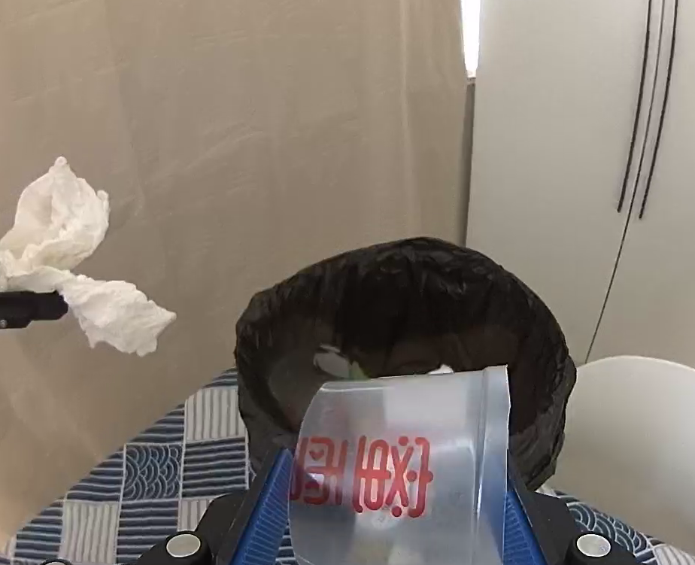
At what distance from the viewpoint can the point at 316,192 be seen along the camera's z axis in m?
0.892

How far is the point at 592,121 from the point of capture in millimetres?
1036

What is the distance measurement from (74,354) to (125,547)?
319 mm

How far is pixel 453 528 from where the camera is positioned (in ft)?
0.303

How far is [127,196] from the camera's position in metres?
0.592

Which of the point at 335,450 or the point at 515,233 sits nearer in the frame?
the point at 335,450

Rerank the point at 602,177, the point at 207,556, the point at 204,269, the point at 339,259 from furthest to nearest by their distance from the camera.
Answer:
the point at 602,177, the point at 204,269, the point at 339,259, the point at 207,556

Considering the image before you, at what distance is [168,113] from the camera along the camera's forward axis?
0.596 m

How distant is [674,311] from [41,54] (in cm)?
150.5

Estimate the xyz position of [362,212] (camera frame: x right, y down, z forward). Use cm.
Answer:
(3.2, -15.7, 103.2)

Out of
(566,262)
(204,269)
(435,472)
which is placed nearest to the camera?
(435,472)

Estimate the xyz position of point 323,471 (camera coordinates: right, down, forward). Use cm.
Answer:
(-0.6, 4.6, 10.6)

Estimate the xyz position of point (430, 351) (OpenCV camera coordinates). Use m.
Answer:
(0.085, 0.070, 0.464)

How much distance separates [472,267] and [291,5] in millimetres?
574

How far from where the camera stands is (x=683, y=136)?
2.880 ft

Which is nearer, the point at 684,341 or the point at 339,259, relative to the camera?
the point at 339,259

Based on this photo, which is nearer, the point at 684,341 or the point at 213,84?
the point at 213,84

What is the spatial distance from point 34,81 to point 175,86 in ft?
0.691

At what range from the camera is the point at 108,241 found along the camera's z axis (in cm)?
58.9

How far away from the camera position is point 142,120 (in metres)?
0.569

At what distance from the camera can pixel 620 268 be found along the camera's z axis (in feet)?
3.815

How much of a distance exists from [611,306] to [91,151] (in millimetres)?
1354
